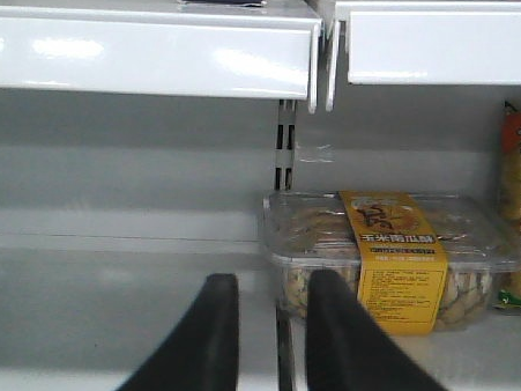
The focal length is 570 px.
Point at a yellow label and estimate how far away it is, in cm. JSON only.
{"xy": [392, 260], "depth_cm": 48.1}
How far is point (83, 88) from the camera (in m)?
0.23
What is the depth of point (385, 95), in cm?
60.2
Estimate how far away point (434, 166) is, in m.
0.63
